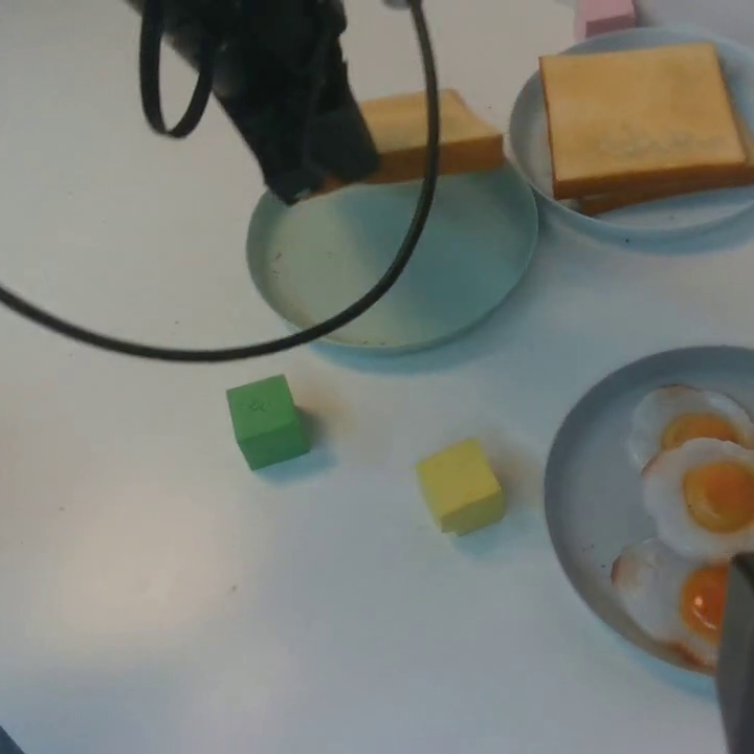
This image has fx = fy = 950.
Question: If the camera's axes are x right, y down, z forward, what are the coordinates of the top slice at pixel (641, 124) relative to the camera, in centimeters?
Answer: (14.4, -17.0, 59.9)

